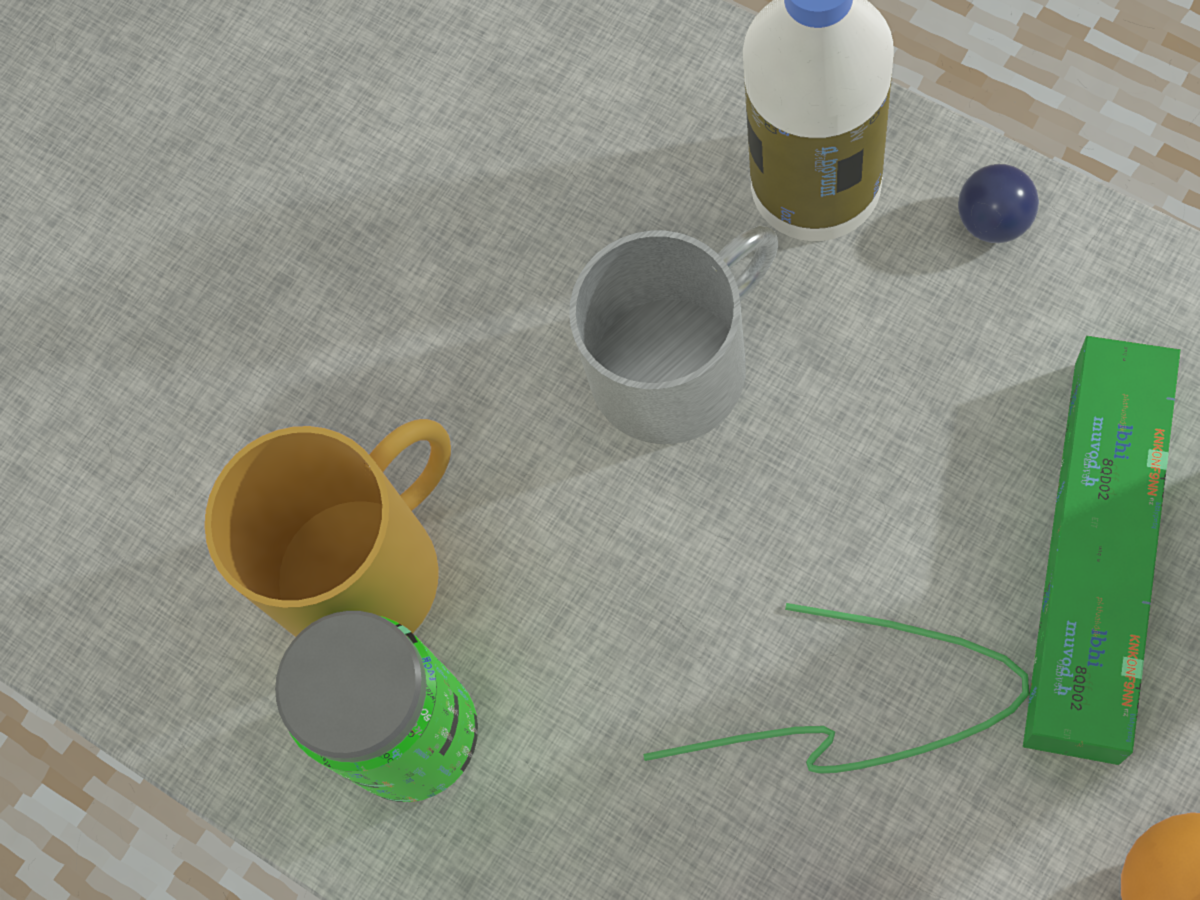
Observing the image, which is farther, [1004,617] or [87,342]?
[87,342]

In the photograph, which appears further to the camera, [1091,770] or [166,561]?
[166,561]

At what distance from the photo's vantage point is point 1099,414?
0.839 metres

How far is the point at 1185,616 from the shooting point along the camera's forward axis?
33.24 inches

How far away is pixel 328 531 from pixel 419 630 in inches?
2.75

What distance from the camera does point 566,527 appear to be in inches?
35.09

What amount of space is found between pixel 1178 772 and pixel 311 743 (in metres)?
0.396

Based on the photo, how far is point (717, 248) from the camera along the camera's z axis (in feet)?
3.051

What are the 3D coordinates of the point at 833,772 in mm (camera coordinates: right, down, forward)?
(110, 151, 837)

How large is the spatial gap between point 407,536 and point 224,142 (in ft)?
0.948

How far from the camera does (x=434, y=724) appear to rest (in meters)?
0.767

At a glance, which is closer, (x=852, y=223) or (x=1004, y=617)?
(x=1004, y=617)

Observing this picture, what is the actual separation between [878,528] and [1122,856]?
0.189 metres

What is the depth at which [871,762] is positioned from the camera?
83.5 cm

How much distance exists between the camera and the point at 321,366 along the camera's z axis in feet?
3.062

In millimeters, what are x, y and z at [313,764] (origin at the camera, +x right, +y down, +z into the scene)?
(-139, 153, 867)

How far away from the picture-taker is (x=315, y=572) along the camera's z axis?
894 millimetres

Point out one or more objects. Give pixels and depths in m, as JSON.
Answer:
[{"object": "ball", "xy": [998, 203], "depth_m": 0.880}]
